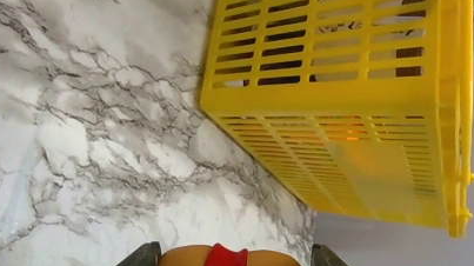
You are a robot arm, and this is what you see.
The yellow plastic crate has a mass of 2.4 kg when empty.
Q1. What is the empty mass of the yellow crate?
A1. 2.4 kg

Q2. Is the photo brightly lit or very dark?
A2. Fairly brightly lit

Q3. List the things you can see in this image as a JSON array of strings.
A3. ["yellow slotted plastic crate", "white and grey marble-patterned surface", "orange and red object at the bottom edge", "dark gripper parts"]

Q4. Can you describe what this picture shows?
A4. A yellow slotted plastic crate sits on a white surface with grey marble-like veins, with part of a gripper and something orange and red at the bottom edge.

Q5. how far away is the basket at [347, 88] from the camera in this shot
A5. 36.3 cm

